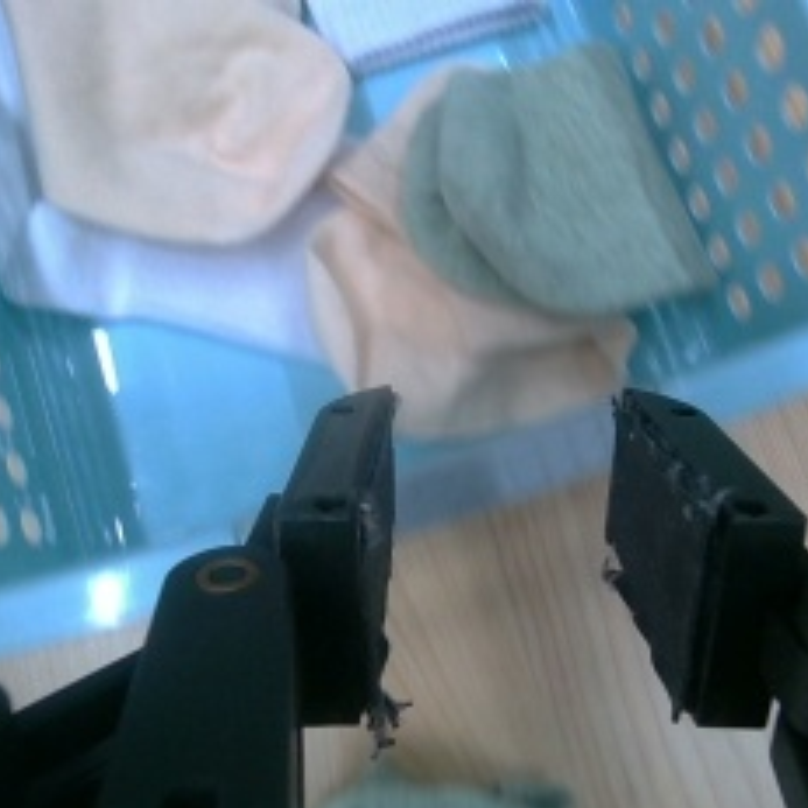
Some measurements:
- Quick check: width of the grey-green cloth @ (547, 218)?
- 7.2 cm
- Of the grey-green cloth @ (547, 218) and the white cloth @ (400, 40), which is a longer way from the camera?
- The white cloth
